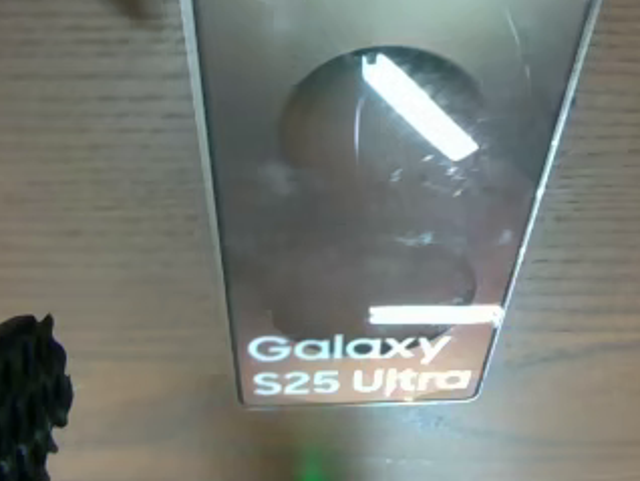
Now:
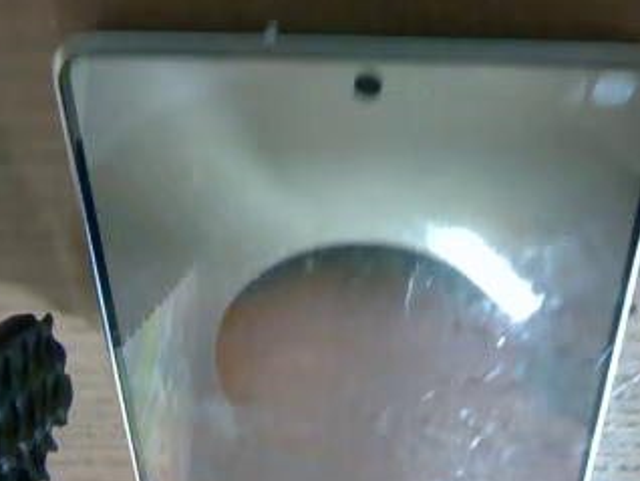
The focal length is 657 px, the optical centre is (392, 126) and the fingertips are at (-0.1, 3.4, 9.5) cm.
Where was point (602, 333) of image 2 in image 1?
[551, 114]
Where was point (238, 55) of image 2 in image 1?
out of view
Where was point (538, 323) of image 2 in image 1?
[509, 106]
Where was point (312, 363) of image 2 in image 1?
[347, 135]
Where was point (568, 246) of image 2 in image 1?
[534, 50]
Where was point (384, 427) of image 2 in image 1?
[396, 182]
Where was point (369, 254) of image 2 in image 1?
[393, 55]
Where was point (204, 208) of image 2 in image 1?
[279, 20]
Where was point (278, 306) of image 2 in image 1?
[326, 93]
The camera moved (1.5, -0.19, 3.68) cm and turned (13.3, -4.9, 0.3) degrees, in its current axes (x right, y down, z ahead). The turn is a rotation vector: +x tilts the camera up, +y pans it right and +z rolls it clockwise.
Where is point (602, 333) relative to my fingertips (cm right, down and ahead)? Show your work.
In image 1: (551, 114)
Lens distortion: small
Corrected for the turn = (551, 114) rotated by (-13.3, 4.9, -0.3) degrees = (617, 269)
Shift in y = 269 − 333 = -64 px
Pixels from centre = 269 − 126 = 143 px
Depth = (focal length × move down − pixels from centre × move ahead) ÷ shift = (657 × (-0.19) − 143 × 3.68) ÷ (-64) = (-124.83 − 526.24) ÷ (-64) = -651.07 ÷ (-64) = 10.2 cm
Right of the camera = (x − centre x) × depth ÷ focal length = (602 − 392) × 10.2 ÷ 657 = 3.3 cm
Down from the camera = (y − centre y) × depth ÷ focal length = (333 − 126) × 10.2 ÷ 657 = 3.2 cm
Offset = (right, down, depth) − fingertips = (3.3, 3.2, 10.2) − (-0.1, 3.4, 9.5) = (3.4, -0.2, 0.7) cm
Between the fingers? maybe
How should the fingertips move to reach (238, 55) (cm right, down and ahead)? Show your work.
In image 1: out of view, so can't triangulate
Depth ≈ 7.9 cm
Right of the camera = (x − centre x) × depth ÷ focal length = (238 − 392) × 7.9 ÷ 657 = -1.9 cm
Down from the camera = (y − centre y) × depth ÷ focal length = (55 − 126) × 7.9 ÷ 657 = -0.9 cm
Offset = (right, down, depth) − fingertips = (-1.9, -0.9, 7.9) − (-0.1, 3.4, 9.5) = (-1.8, -4.3, -1.6) cm
Between the fingers? no
